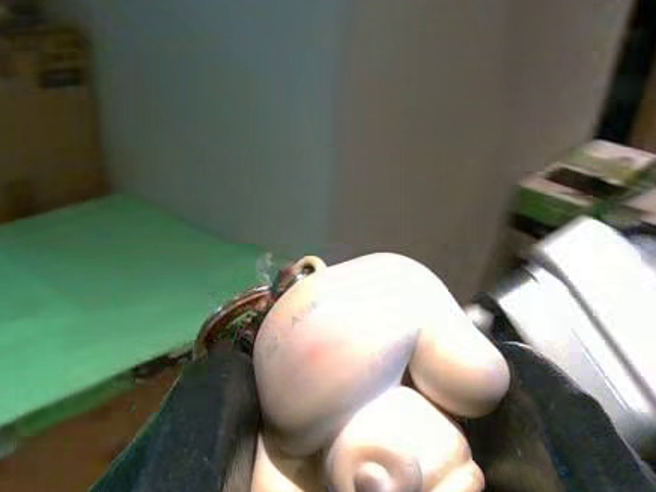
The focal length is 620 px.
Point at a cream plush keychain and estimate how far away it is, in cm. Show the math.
Position in the image: (355, 429)
Opposite edges: (260, 396), (497, 401)
Size in pixels = sqrt((497 - 260)^2 + (401 - 396)^2) = 237 px
Actual size ≈ 3.2 cm
Depth = focal length * actual size / size in pixels = 620 * 3.2 / 237 = 8.4 cm
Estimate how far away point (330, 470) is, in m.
0.083
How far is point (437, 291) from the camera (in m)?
0.085
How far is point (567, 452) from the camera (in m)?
0.069
